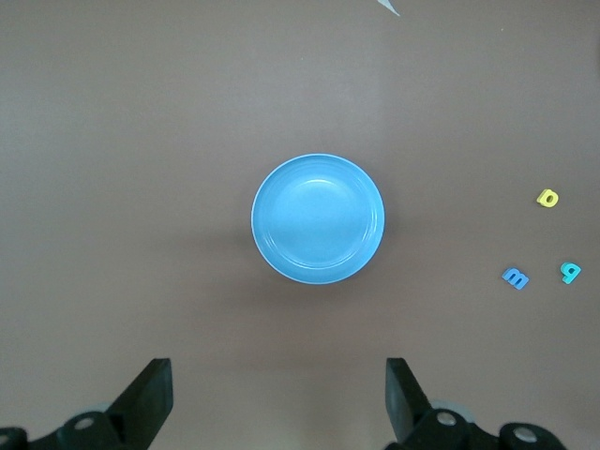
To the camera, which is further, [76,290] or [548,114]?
[76,290]

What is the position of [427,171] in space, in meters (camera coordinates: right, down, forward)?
(0.188, -0.087, 0.547)

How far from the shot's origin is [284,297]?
58.5 centimetres

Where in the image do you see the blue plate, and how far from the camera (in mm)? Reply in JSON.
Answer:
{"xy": [317, 219], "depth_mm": 557}

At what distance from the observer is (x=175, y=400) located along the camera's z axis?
62.1cm

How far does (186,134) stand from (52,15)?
9.41 inches

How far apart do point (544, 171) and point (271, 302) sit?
0.467 m

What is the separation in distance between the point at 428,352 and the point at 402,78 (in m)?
0.436

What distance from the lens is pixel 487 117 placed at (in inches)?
20.91

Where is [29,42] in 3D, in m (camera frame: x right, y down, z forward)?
(-0.385, -0.263, 0.509)

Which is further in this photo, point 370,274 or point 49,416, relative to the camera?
point 49,416

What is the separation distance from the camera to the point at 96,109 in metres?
0.528

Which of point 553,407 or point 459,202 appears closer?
point 459,202

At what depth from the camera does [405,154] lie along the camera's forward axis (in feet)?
1.777

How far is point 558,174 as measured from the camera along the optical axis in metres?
0.548

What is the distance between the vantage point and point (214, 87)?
522 mm

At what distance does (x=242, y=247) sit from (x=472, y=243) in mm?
362

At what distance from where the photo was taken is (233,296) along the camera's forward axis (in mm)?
585
